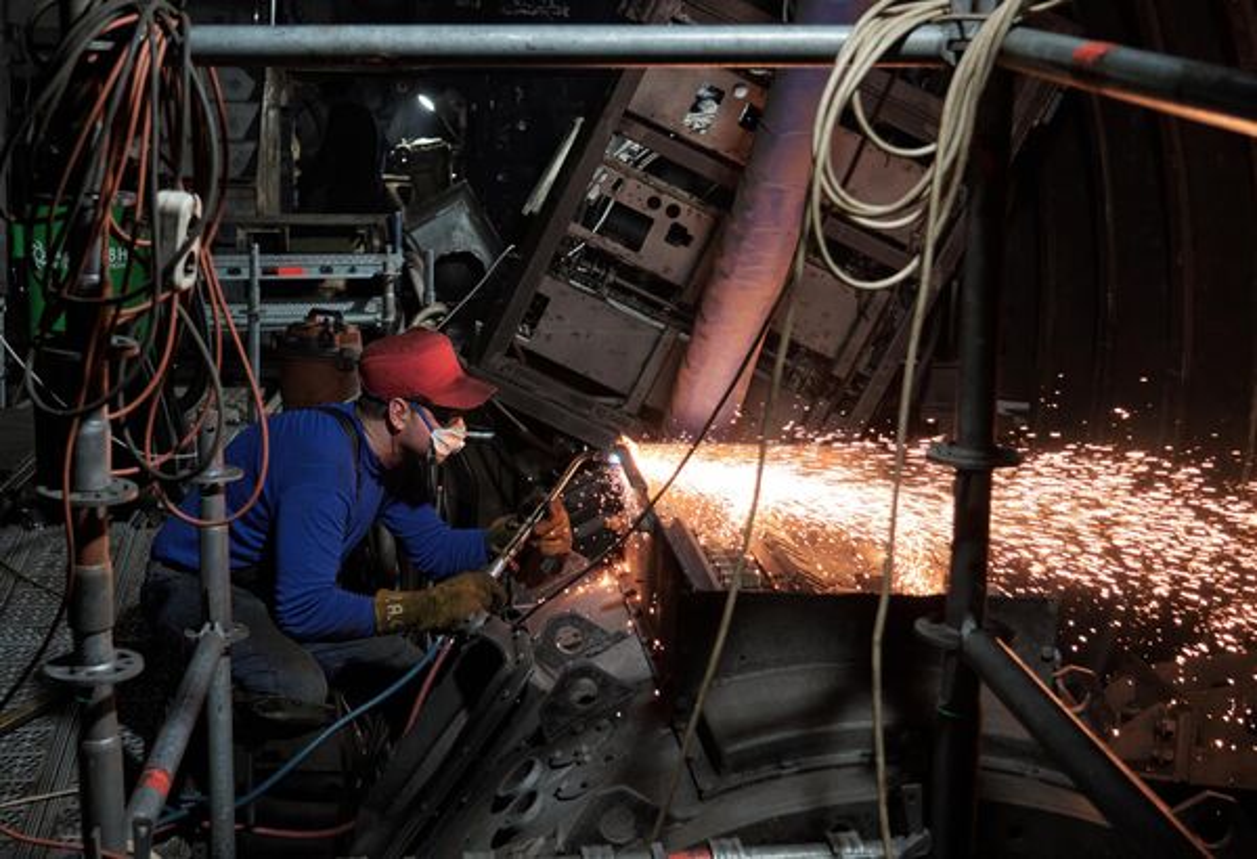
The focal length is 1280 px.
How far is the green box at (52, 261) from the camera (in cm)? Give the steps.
Opposite edges: (9, 253), (151, 253)
Real span ≈ 25.6 cm
Span in pixels = 151 − 9 = 142 px
Distance from the camera = focal length × real span / span in pixels = 1280 × 25.6 / 142 = 230.8 cm
